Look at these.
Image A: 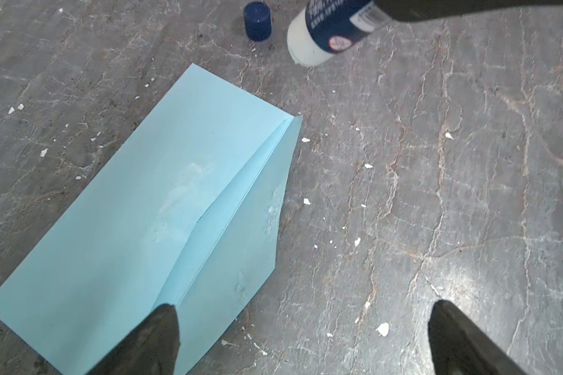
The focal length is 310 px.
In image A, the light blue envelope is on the left.
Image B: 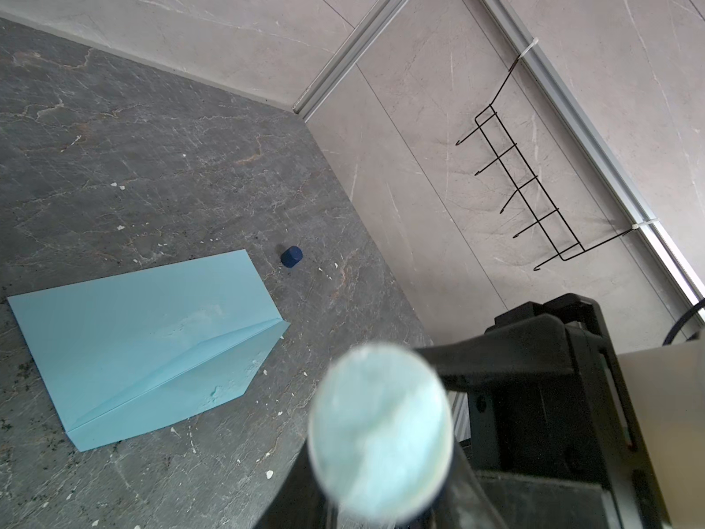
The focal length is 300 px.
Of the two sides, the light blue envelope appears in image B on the left.
